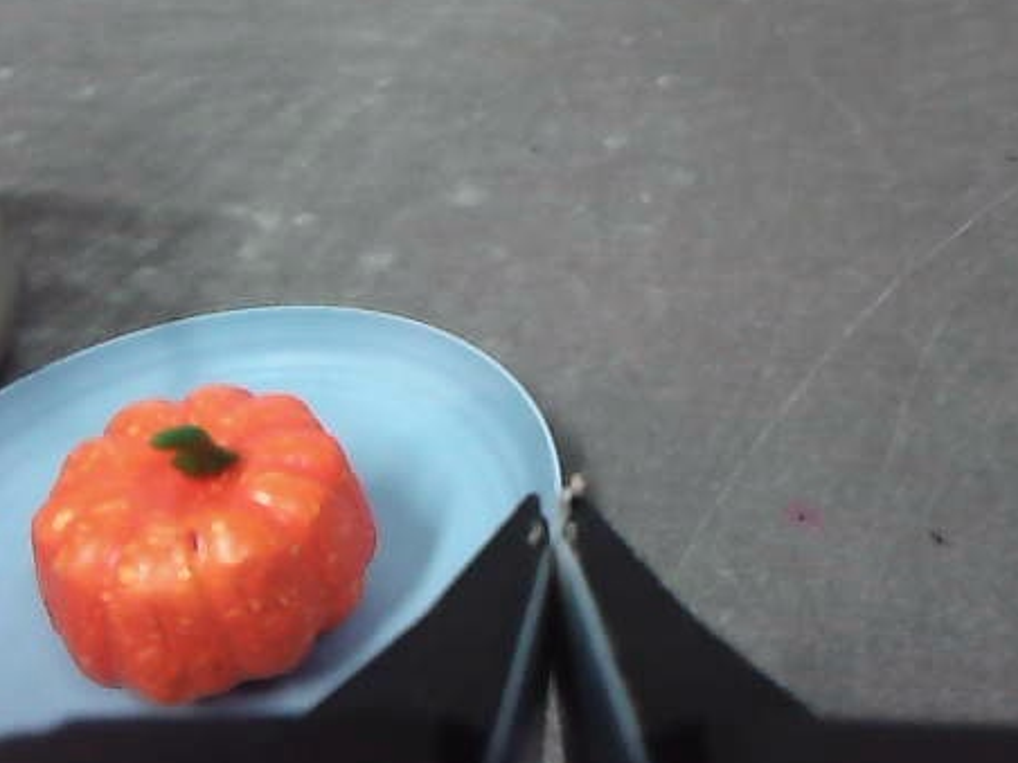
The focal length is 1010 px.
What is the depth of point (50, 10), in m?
0.749
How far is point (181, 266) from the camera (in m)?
0.438
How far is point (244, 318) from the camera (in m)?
0.359
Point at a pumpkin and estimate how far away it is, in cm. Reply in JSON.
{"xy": [203, 536], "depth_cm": 23.1}
